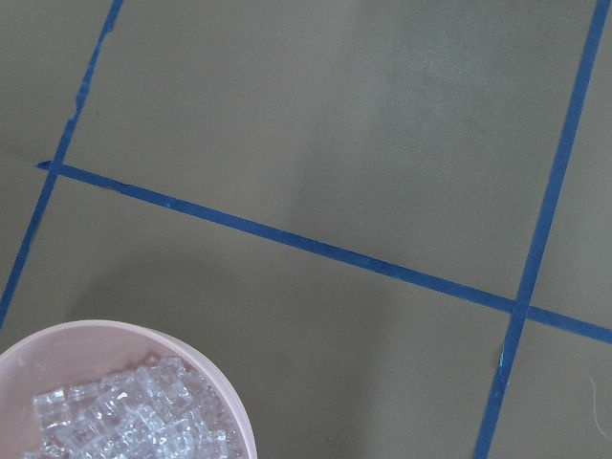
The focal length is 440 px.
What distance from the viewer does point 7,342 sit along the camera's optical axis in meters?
0.378

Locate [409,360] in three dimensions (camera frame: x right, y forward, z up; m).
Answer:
(0.078, 0.335, -0.100)

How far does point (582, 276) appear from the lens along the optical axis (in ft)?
1.070

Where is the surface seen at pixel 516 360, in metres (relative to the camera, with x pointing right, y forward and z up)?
(0.154, 0.325, -0.098)

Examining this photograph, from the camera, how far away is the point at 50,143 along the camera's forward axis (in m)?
0.396

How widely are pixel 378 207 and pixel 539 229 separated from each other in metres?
0.122

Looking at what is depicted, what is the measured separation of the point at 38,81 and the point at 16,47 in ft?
0.148

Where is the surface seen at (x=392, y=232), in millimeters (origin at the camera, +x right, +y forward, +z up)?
(67, 348, -4)

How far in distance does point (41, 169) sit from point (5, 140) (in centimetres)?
4.9

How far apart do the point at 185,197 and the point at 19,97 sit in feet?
0.629

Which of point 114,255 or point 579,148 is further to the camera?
point 114,255

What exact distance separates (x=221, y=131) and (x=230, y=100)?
0.092 feet

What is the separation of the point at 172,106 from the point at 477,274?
0.288 meters

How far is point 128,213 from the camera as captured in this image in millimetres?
378

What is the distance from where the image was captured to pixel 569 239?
13.02 inches

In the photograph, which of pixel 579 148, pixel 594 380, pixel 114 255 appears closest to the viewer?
pixel 594 380

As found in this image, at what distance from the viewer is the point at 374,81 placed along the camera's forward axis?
0.365 meters

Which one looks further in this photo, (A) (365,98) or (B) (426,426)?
(A) (365,98)

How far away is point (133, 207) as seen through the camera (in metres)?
0.378

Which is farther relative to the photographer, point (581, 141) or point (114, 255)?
point (114, 255)

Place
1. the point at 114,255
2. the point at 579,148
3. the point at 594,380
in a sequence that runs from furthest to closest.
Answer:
the point at 114,255, the point at 579,148, the point at 594,380

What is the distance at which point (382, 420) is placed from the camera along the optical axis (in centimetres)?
33.2

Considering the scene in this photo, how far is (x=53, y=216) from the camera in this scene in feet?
1.269
